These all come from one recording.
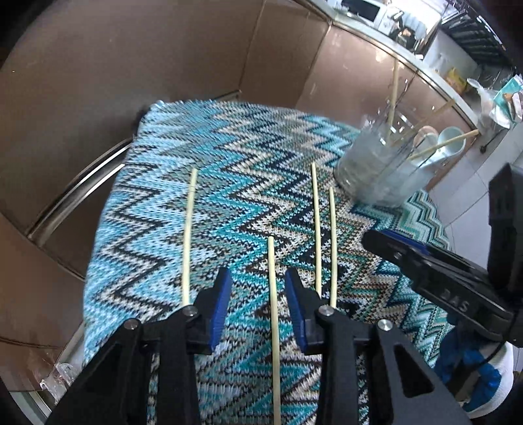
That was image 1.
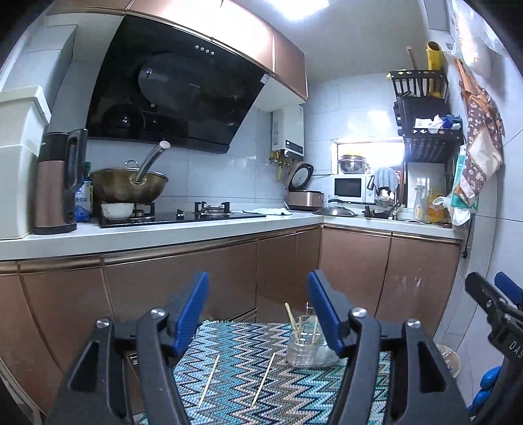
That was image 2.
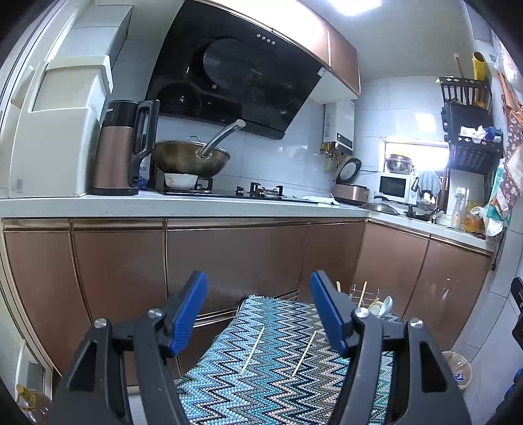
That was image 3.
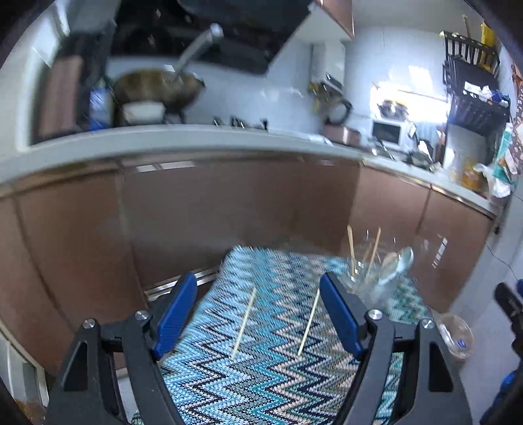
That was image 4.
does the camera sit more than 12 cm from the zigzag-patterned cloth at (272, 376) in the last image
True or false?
True
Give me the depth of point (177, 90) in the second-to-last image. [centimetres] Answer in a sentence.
The estimated depth of point (177, 90) in the second-to-last image from the camera is 74.6 cm.
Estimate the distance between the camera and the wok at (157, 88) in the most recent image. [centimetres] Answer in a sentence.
Judging by eye, the wok at (157, 88) in the most recent image is 41.0 cm from the camera.
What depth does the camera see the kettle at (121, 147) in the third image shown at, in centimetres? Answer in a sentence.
Measured from the camera, the kettle at (121, 147) in the third image shown is 40.2 cm away.
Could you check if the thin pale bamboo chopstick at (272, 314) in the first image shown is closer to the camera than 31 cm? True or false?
True
